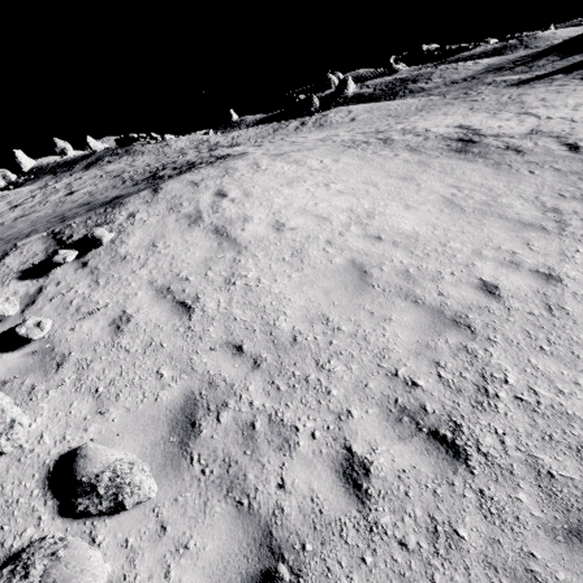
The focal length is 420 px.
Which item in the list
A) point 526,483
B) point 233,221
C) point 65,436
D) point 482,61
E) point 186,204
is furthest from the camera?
point 482,61

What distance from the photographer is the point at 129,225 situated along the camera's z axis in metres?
9.44

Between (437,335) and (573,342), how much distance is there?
1.66 m

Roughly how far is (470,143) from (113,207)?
505 inches

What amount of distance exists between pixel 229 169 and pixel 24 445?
10415mm

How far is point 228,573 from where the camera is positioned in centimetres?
347

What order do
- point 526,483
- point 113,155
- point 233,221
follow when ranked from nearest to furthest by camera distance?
point 526,483 → point 233,221 → point 113,155

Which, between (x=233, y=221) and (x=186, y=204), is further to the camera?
(x=186, y=204)

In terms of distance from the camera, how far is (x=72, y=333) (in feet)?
20.4

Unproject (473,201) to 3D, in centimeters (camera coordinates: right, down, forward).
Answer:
(417, -207, 1047)

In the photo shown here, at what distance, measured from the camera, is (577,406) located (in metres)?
4.94

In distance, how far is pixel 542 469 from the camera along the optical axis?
428cm

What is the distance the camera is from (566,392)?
5.13 metres

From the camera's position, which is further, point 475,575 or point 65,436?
point 65,436

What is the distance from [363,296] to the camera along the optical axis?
22.6 feet

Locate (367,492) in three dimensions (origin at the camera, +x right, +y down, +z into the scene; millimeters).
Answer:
(742, 2001, 4088)

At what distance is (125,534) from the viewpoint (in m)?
3.71

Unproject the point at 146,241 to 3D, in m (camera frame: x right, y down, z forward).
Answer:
(-3.13, -1.06, 8.74)

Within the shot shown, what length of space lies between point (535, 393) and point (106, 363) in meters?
5.50

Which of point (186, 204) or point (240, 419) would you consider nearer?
point (240, 419)

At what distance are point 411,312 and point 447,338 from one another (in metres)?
0.70

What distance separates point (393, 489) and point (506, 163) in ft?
39.3

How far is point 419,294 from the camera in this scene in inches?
271
